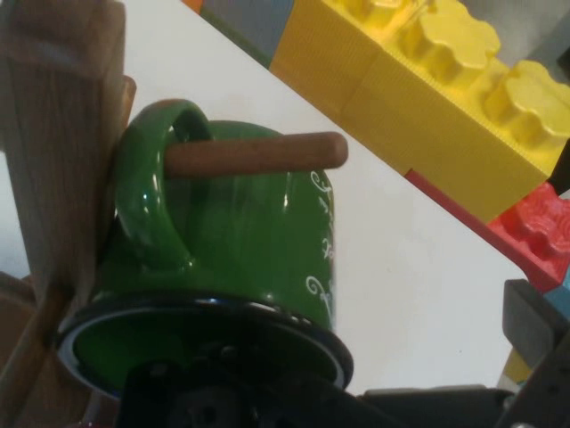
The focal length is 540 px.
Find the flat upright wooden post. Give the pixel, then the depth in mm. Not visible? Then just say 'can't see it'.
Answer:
column 52, row 152, 127 mm
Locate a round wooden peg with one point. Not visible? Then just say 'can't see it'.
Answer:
column 259, row 153
